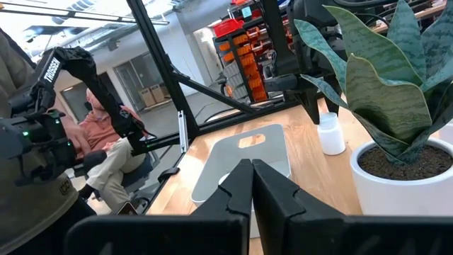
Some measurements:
**What is the real-world size of the small bottle @ (329,131) at its longest? I need it in inches. A rough figure will do.**
3 inches

